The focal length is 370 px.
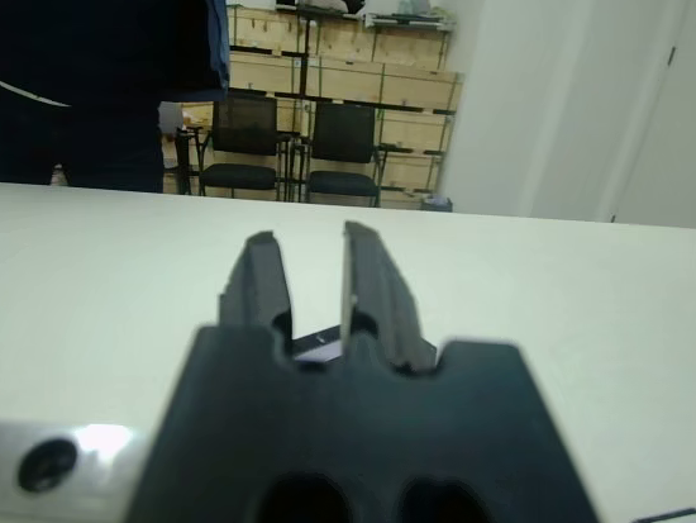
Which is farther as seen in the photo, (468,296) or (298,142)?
(298,142)

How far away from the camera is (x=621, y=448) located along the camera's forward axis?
0.214m

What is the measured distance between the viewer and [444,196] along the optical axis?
274.4 cm

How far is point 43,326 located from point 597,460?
0.365 m

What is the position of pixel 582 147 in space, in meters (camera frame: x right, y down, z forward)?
(1.390, -0.675, 2.254)

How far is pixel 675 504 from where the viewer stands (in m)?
0.183

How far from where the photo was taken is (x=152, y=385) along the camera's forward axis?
0.222m

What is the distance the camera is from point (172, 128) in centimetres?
230.1

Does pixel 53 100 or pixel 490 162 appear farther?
pixel 490 162

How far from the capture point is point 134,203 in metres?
0.523

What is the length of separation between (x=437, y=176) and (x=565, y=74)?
0.970 metres

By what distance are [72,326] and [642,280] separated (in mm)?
581

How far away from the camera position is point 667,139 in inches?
75.61

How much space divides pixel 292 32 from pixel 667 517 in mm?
2931

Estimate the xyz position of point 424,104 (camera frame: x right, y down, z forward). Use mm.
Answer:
(531, -1091, 2622)

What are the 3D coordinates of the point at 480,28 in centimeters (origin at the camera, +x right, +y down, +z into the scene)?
(80.0, -141.2, 229.2)

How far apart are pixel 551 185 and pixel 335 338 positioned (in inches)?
101.20

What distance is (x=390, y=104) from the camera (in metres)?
2.599

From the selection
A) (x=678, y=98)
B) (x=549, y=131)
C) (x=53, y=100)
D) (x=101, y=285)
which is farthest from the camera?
(x=549, y=131)

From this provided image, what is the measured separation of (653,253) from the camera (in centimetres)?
54.8

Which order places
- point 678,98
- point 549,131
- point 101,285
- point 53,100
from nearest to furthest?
point 101,285 → point 53,100 → point 678,98 → point 549,131

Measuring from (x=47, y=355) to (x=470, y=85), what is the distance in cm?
268.3

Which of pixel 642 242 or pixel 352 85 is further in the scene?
pixel 352 85
